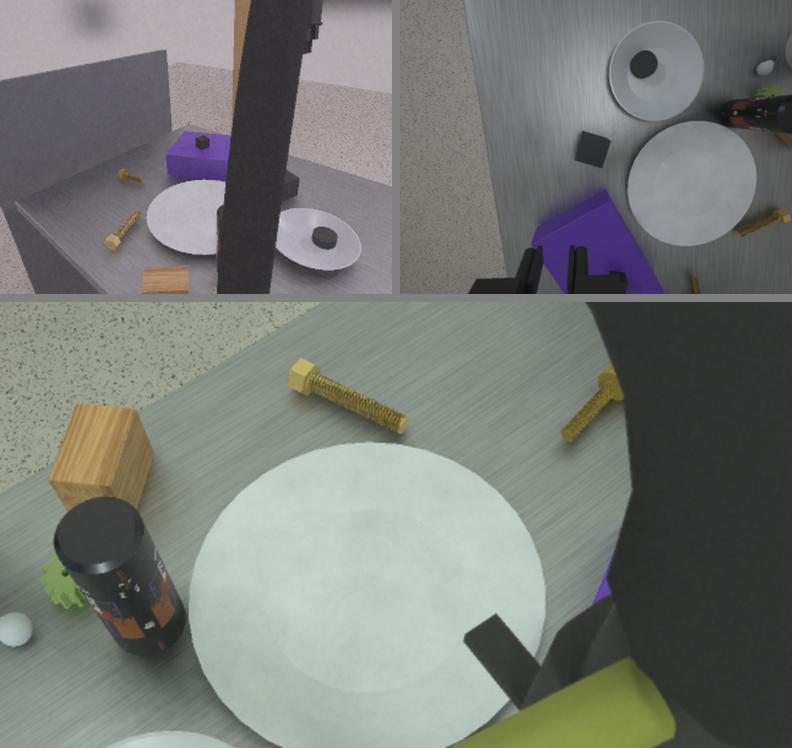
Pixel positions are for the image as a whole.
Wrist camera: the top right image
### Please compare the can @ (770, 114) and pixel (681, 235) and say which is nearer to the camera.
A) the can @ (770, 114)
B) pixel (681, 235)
A

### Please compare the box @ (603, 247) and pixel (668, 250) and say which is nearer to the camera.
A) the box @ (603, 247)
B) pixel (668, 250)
A

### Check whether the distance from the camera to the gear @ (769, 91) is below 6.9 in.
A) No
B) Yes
A

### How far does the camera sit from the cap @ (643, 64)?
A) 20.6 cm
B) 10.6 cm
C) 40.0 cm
C

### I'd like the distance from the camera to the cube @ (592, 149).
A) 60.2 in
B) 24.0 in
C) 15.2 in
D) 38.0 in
C

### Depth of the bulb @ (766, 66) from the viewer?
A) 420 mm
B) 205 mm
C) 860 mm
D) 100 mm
A

